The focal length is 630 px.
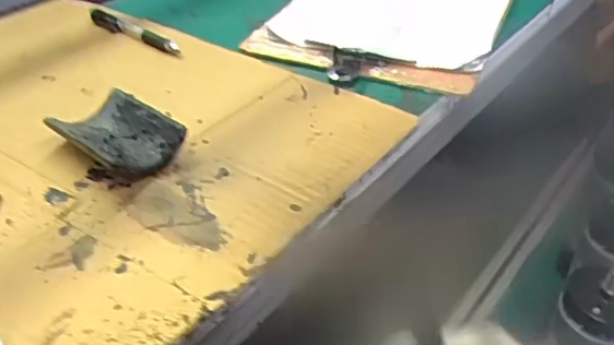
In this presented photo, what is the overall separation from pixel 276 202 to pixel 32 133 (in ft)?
0.754

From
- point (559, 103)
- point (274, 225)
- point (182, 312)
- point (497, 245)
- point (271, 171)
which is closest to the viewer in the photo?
point (182, 312)

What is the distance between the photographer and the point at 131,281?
1.232 feet

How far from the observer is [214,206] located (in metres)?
0.435

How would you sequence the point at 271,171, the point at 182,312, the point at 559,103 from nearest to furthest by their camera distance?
1. the point at 182,312
2. the point at 271,171
3. the point at 559,103

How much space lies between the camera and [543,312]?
964mm

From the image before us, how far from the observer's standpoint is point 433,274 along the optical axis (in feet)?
2.610

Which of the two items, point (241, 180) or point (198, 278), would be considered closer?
point (198, 278)

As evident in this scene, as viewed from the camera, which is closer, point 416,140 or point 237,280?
point 237,280

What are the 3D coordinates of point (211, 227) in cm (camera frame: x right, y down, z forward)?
(-6.3, 3.6, 41.8)

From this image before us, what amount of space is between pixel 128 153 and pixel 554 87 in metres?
0.461

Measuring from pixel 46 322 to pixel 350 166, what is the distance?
0.234 metres

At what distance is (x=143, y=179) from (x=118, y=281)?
0.106 metres

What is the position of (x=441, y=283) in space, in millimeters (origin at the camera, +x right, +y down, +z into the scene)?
(172, 142, 809)

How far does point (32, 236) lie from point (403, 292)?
0.517 m

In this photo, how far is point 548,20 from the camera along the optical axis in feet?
2.152

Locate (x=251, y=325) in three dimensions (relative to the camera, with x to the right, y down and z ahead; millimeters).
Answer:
(-37, 102, 420)

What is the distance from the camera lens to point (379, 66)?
59.8 centimetres

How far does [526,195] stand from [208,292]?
59.5cm

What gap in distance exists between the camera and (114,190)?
0.458m

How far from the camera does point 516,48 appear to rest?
1.958ft

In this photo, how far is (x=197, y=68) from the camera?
2.145ft

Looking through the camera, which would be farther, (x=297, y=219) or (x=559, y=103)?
(x=559, y=103)
